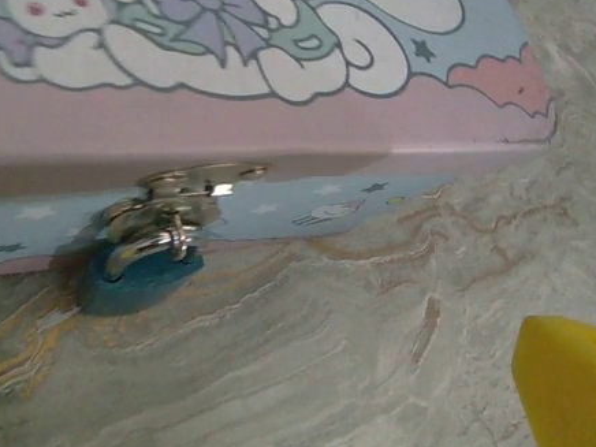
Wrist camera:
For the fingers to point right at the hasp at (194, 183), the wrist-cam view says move up.
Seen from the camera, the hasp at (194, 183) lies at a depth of 9 cm.
